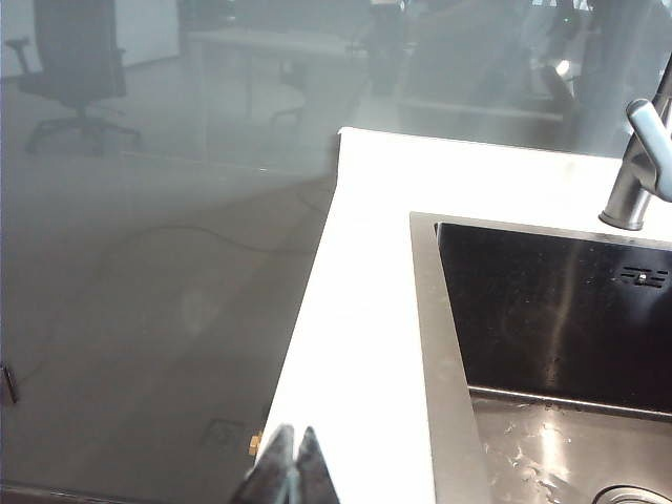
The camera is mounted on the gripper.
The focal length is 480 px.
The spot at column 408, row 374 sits 10.6 inches from the camera.
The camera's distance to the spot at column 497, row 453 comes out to 19.4 inches.
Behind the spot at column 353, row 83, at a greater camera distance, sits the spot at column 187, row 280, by 5.4 inches.
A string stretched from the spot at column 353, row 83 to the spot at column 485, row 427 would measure 16.7 inches.
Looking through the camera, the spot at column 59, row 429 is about 34.4 inches away.
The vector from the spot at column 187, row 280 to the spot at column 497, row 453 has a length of 18.9 inches.
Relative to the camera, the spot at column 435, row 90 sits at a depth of 22.6 inches.
